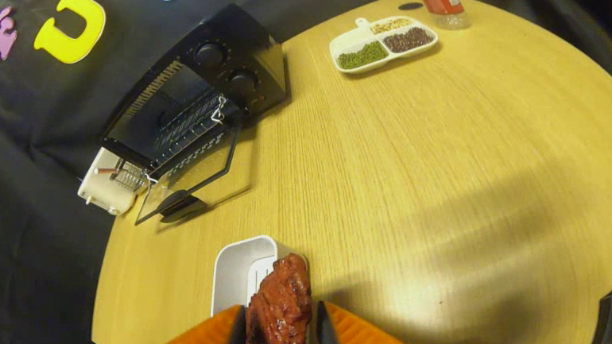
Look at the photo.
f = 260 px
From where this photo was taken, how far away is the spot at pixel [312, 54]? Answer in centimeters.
42.8 centimeters, roughly.
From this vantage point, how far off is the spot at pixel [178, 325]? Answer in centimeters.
The camera is 23.4 centimeters from the spot at pixel [178, 325].
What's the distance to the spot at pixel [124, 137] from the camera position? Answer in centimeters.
Somewhere near 39.8 centimeters.
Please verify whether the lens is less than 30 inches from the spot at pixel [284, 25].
yes
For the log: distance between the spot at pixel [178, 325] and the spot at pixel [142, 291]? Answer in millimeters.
Just about 154 millimeters.
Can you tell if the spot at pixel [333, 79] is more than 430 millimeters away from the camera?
no
